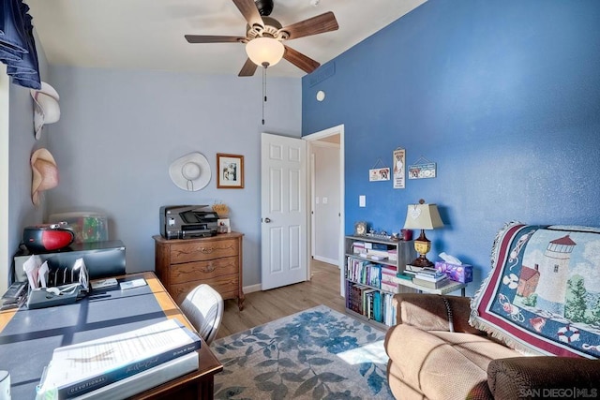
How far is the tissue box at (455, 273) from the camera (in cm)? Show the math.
Edge pixels: (434, 268), (472, 273)
Physical span: about 29.3 cm
Apparent span = sqrt((472 - 434)^2 + (273 - 268)^2) = 38 px
Focal length: about 290 px
Distance = focal length * physical span / apparent span = 290 * 29.3 / 38 = 223.6 cm
